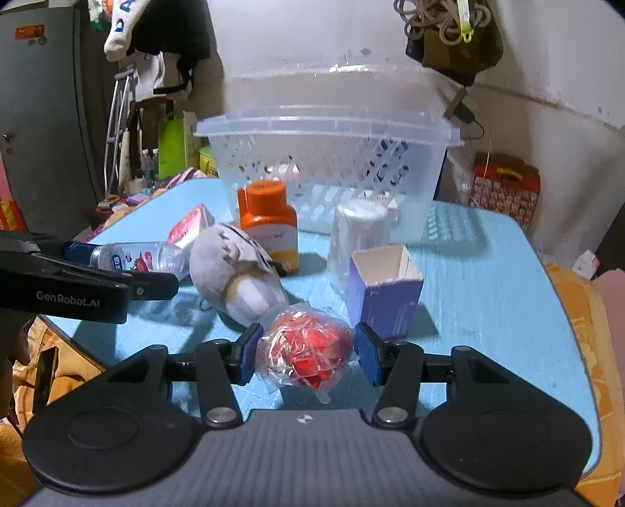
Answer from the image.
How far does the camera sit from the spot at pixel (301,212) (cm)? A rough figure will do. Tell me briefly.
Answer:
Approximately 31 cm.
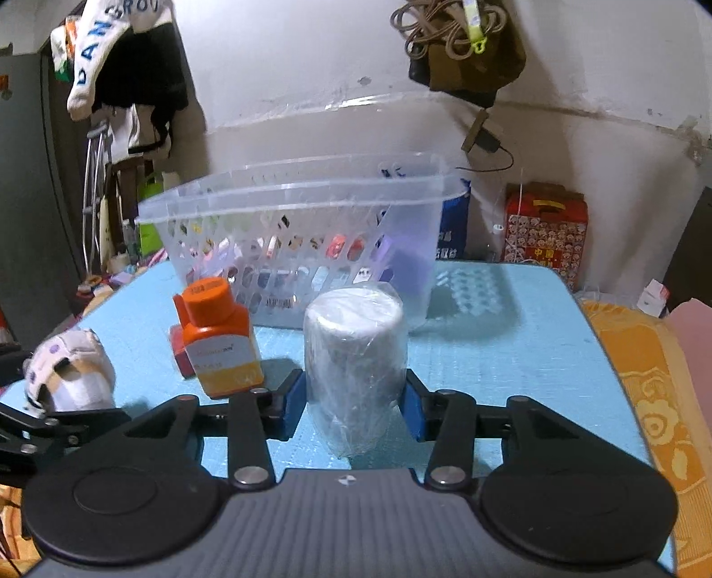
How far does the camera sit from the spot at pixel (177,391) (cm)? A rough figure will do. Tell me briefly.
Answer:
Approximately 22 cm.
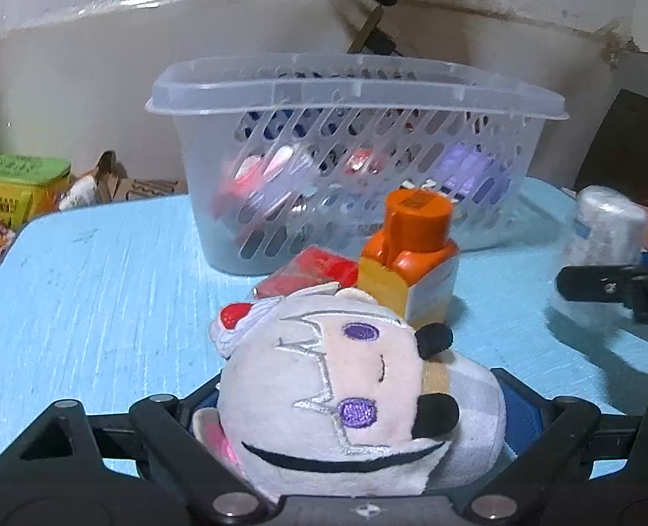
How far does the camera sit from the spot at pixel (189,341) (cm)? A rough figure will do. Tell me briefly.
Answer:
Approximately 23 cm.
